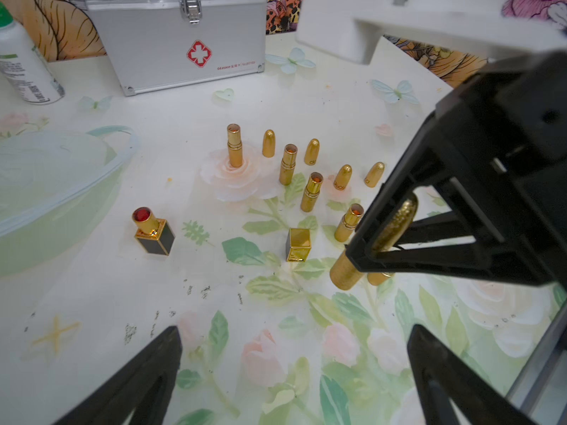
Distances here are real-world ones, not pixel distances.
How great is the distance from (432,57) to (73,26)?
0.82 meters

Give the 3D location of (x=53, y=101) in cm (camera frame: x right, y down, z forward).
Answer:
(-34.5, -15.7, 37.7)

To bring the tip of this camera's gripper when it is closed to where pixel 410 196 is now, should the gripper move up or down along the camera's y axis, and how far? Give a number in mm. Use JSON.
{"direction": "up", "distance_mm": 55}

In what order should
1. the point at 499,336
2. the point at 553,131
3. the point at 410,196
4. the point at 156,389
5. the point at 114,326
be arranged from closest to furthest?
the point at 553,131 < the point at 156,389 < the point at 410,196 < the point at 114,326 < the point at 499,336

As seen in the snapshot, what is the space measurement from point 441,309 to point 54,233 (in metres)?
0.45

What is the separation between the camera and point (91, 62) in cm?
43.9

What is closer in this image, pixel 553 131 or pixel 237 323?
pixel 553 131

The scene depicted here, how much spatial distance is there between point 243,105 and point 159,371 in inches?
16.38

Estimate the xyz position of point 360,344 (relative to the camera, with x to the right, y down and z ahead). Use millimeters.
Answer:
(81, 129, 250)

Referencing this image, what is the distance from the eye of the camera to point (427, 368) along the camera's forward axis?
84 mm

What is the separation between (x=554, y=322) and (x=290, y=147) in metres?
0.39

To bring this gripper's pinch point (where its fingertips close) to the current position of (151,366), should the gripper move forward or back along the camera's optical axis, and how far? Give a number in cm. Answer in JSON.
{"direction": "back", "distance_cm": 1.7}

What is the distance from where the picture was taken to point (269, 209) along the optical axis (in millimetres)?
323

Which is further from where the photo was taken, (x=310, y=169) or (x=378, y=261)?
(x=310, y=169)

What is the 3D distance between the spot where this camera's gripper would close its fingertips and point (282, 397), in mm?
167

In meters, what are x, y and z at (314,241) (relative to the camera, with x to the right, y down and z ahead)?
(0.041, 0.034, 0.307)

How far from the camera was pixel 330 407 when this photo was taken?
0.726 feet

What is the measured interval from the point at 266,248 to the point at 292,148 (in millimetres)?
122

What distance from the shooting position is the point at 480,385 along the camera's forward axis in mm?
64

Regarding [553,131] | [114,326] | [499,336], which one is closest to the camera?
[553,131]

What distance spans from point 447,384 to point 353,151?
1.208ft

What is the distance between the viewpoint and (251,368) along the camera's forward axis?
0.758 feet

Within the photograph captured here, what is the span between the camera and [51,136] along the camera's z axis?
1.130 feet

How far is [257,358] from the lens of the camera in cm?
23.6

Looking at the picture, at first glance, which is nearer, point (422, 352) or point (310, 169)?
point (422, 352)

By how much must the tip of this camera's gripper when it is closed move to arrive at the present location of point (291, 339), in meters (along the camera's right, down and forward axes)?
(0.003, 0.073, 0.150)

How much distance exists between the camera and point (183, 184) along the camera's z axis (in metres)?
0.33
